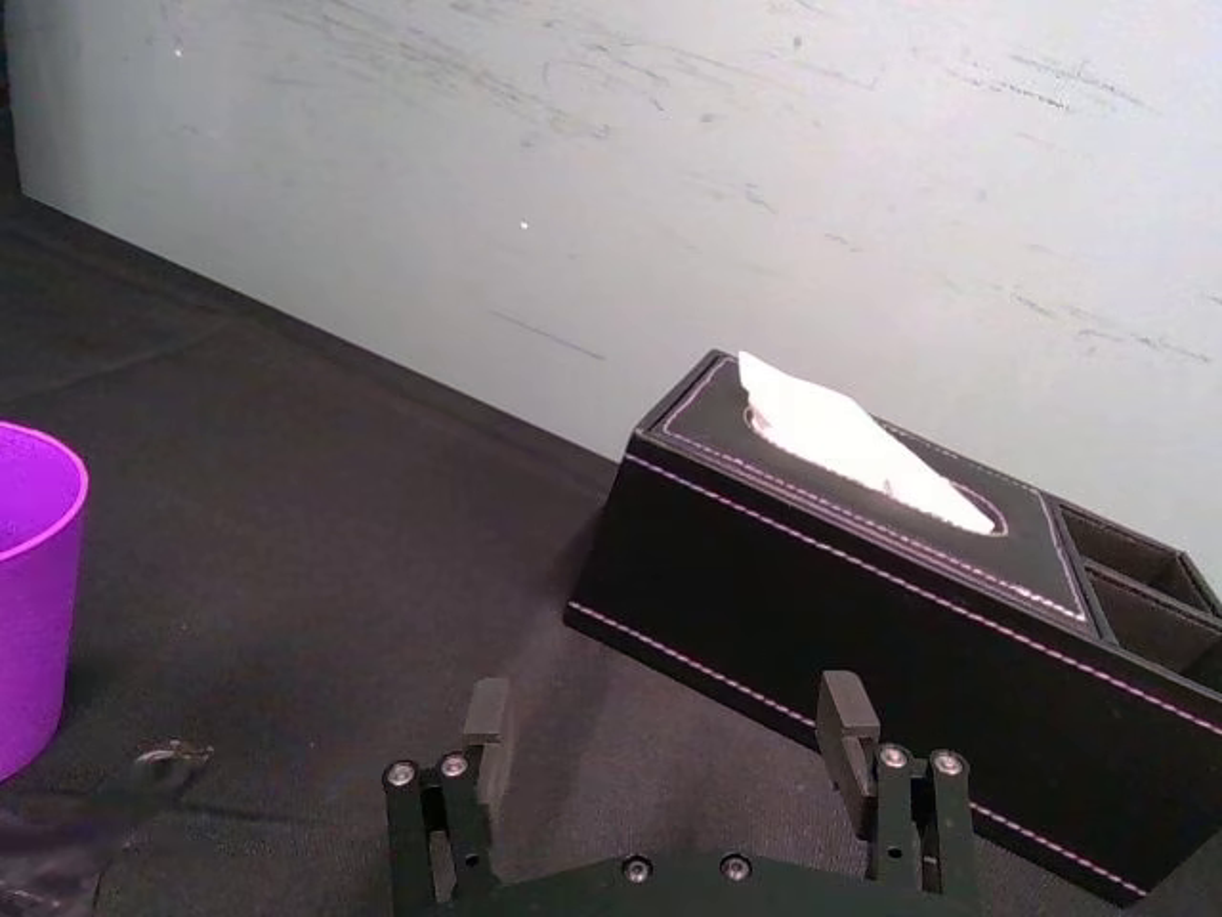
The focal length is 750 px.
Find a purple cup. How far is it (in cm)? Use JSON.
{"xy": [44, 478], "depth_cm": 19.5}
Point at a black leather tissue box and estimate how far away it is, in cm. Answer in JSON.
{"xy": [1045, 648], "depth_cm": 24.7}
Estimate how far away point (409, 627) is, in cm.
28.7
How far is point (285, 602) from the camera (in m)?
0.28
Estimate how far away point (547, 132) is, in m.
0.65
